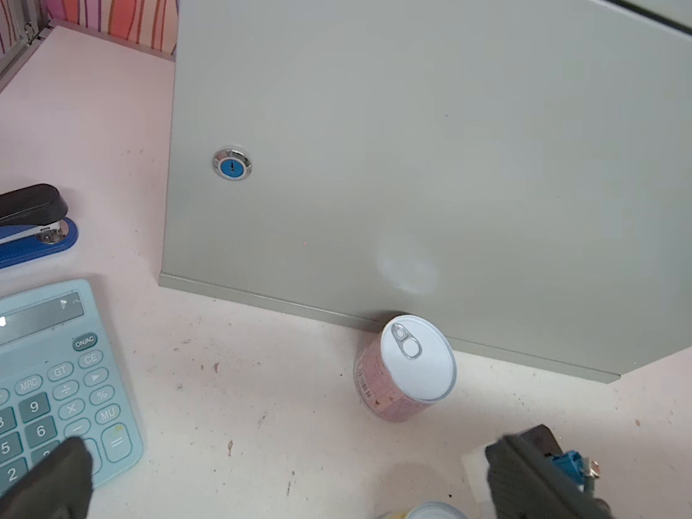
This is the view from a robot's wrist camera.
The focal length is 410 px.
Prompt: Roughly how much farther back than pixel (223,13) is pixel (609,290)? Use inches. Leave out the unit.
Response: 8.0

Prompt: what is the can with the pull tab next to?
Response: it's next to the bottom edge of the grey metal box.

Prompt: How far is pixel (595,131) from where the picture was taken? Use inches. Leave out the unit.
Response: 10.2

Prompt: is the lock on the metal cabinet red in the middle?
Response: no, it's blue in the middle

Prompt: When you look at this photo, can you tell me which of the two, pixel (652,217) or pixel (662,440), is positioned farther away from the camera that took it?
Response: pixel (662,440)

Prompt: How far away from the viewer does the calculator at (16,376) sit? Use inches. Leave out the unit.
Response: 11.1

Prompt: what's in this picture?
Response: a grey metal cabinet on a white surface with a pink can, a calculator, a stapler and a few other small things around it, plus dark gripper fingers at the bottom edge.

